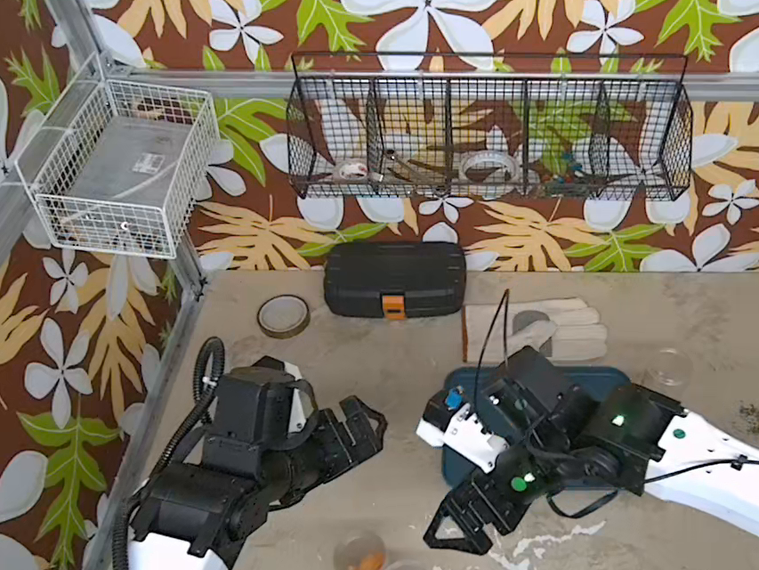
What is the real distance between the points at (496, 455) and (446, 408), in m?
0.070
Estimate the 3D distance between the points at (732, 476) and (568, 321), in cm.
68.2
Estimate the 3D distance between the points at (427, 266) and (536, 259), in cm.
21.6
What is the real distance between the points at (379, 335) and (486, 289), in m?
0.221
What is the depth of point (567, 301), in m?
1.184
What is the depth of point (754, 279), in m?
1.253
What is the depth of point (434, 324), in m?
1.165
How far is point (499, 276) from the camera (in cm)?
124.4
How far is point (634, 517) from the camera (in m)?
0.935
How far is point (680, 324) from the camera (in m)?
1.174
